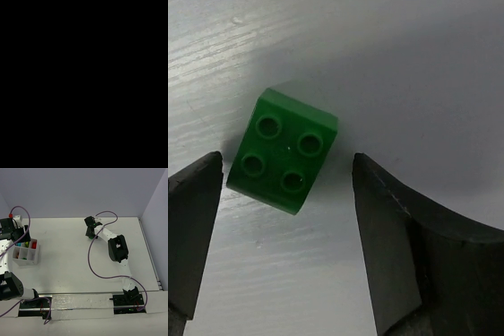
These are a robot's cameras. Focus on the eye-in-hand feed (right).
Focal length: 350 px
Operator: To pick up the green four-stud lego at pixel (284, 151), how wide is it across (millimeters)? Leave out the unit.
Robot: 31
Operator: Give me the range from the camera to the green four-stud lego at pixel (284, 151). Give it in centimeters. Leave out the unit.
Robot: 13.0
